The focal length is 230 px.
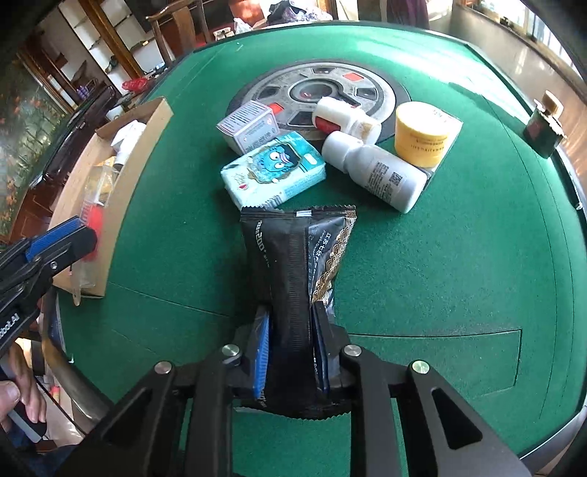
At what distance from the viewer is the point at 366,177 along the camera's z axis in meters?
0.147

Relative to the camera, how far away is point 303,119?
211 millimetres

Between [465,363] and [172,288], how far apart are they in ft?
0.782

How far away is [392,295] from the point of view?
0.456ft

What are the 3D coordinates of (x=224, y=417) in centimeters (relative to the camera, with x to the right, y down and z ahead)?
(-2.0, 5.0, 5.1)

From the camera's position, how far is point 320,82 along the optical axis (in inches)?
9.32

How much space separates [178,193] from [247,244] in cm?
14.0

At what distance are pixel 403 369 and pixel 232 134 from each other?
8.07 inches

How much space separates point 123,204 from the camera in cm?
21.5

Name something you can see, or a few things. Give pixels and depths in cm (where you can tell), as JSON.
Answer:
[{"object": "blue tissue pack", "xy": [273, 169], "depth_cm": 17.1}, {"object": "black snack packet", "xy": [294, 264], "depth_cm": 11.0}, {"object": "yellow jar", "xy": [422, 134], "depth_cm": 11.0}, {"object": "clear pack", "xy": [94, 206]}, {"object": "cardboard box", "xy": [121, 184], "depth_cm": 20.5}]

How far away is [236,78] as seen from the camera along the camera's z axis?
287mm

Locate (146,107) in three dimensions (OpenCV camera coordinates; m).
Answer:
(-0.237, -0.233, 0.260)

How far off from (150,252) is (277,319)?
0.162 metres

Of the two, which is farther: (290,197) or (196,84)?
(196,84)

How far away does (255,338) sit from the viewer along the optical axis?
0.088 m

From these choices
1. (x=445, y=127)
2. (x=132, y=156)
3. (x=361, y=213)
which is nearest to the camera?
(x=445, y=127)

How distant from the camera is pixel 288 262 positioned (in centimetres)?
11.1

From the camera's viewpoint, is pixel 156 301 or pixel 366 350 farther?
pixel 156 301
